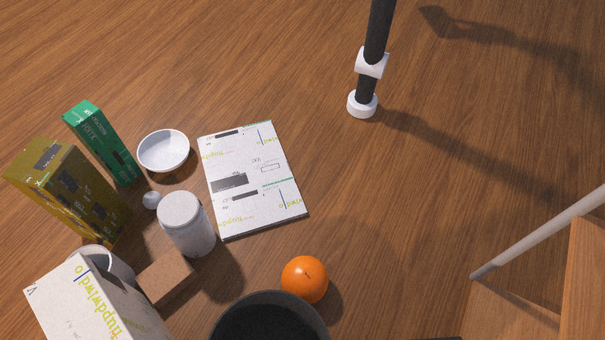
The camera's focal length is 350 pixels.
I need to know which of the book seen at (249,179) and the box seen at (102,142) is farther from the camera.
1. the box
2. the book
2
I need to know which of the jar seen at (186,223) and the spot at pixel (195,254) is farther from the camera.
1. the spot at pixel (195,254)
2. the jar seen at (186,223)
1
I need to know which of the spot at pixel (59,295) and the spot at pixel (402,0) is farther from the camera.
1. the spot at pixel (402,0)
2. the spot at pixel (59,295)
1
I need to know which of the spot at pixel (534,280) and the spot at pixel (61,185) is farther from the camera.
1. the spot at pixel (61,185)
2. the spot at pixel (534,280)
2
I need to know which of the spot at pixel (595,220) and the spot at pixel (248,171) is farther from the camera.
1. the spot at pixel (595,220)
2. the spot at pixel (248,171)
2
